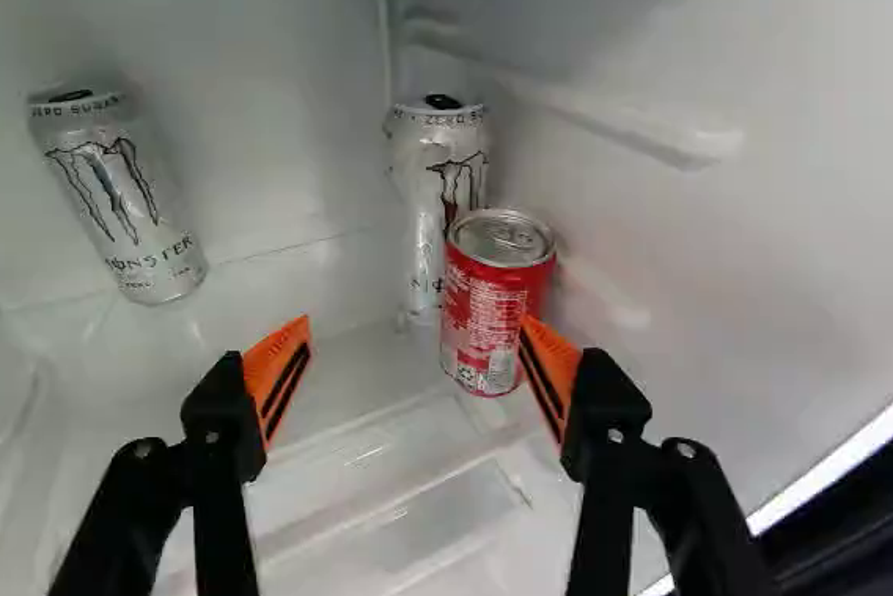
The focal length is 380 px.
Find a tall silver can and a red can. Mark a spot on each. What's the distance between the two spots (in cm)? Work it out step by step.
Tall silver can: at (99, 148), depth ~ 22.7 cm
Red can: at (500, 250), depth ~ 18.2 cm
Gap across the image ~ 24.1 cm
Depth gap = 22.7 - 18.2 = 4.5 cm
Straight-line distance = sqrt(gap across the image**2 + depth gap**2) = sqrt(24.1**2 + 4.5**2) = 24.5 cm
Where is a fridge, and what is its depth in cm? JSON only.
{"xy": [668, 33], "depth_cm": 13.5}
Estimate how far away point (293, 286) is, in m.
0.398
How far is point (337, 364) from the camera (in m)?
0.437
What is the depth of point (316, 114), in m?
0.327
